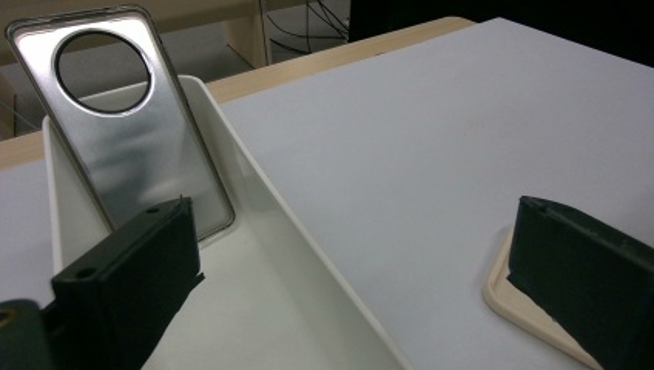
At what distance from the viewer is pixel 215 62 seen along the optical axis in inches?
77.54

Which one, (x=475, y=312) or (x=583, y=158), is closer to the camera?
(x=475, y=312)

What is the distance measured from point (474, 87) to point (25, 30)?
433 millimetres

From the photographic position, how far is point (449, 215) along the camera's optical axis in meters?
0.275

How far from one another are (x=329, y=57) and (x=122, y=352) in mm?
524

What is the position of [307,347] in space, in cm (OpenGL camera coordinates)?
(-1.1, -9.7, -19.9)

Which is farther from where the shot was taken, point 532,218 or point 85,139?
point 85,139

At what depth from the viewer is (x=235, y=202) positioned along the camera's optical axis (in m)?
0.261

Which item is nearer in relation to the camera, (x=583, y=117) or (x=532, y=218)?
(x=532, y=218)

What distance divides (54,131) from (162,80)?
0.071m

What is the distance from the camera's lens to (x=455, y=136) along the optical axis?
0.352m

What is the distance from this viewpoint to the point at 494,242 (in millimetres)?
256

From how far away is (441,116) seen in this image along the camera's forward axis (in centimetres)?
37.8

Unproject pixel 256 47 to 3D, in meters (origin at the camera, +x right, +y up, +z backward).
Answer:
(-0.367, 0.727, -1.753)

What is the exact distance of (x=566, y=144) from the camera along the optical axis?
1.129ft

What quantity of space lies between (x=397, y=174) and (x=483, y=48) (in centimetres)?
33.0

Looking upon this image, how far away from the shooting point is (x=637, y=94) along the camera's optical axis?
1.332 feet
